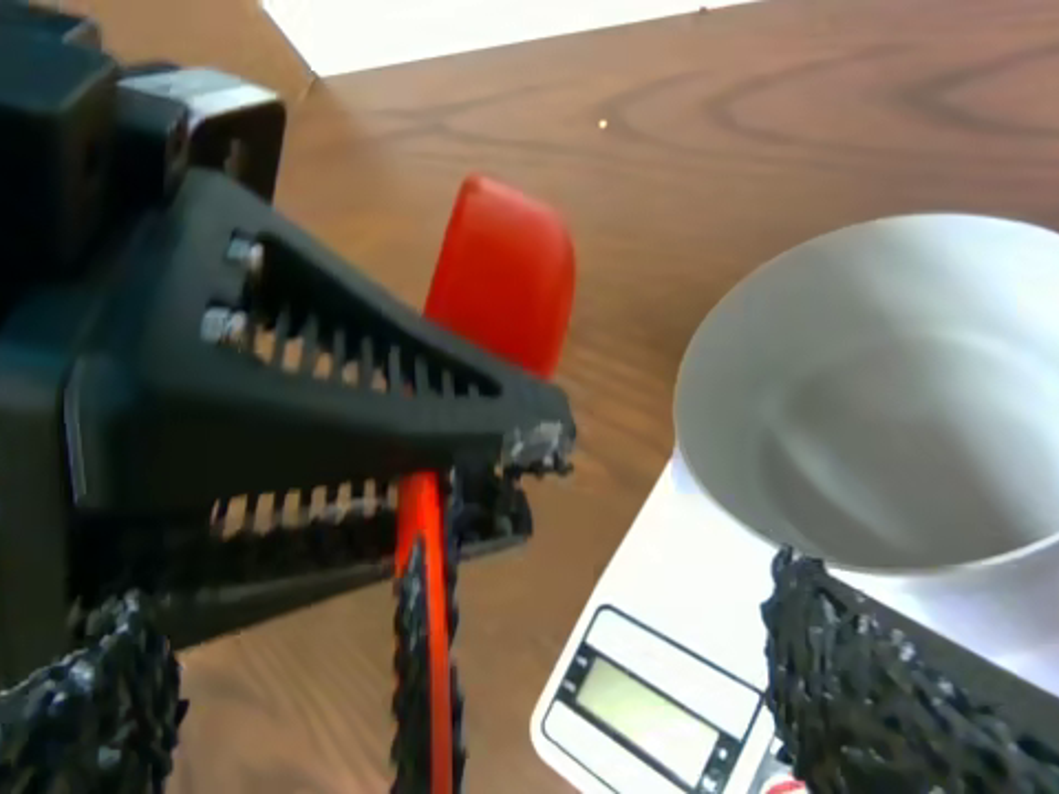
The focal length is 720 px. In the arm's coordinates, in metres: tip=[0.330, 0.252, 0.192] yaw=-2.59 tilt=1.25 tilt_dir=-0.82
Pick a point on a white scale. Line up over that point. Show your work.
White scale: pixel (651, 720)
Where the gripper would land: (444, 656)
Error right in the image: about -0.024 m (measured parallel to the ground, though from here the point appears right of the landing spot)
Error up in the image: about 0.049 m (measured parallel to the ground, though from here the point appears below the landing spot)
Image right, in the arm's axes = (cos(yaw), sin(yaw)) = (cos(-2.59), sin(-2.59)) = (-0.852, -0.524)
Image up, in the arm's axes = (-sin(yaw), cos(yaw)) = (0.524, -0.852)
Move = error right * image right + error up * image up = -0.024 * (-0.852, -0.524) + 0.049 * (0.524, -0.852) = (0.046, -0.029) m
New position = tip + move = (0.330, 0.252) + (0.046, -0.029) = (0.376, 0.223) m
Length of the move = sqrt(0.046^2 + (-0.029)^2) = 0.054 m
Lined up before the move (within 0.02 m)? 0.054 >= 0.02, so no
